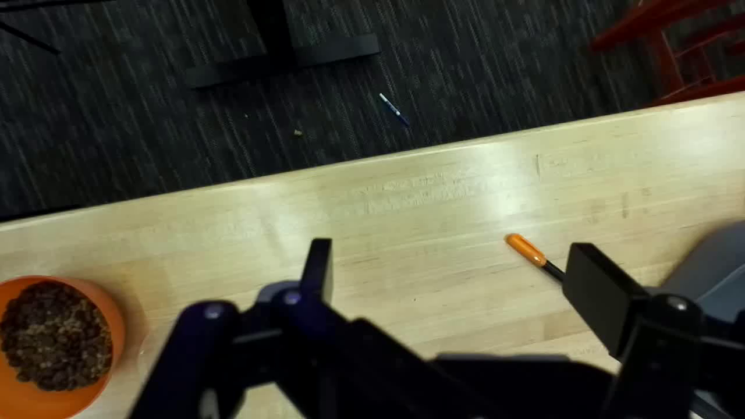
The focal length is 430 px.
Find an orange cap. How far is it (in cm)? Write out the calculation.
Location: (515, 240)
Edge pixels: (509, 235), (545, 264)
Span in the image = sqrt((545 - 509)**2 + (264 - 235)**2) = 46 px
Actual span ~ 4.4 cm
Depth = focal length * actual span / span in the image = 430 * 4.4 / 46 = 41.1 cm
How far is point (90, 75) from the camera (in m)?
1.296
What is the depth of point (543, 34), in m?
1.411
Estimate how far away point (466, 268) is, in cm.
41.3
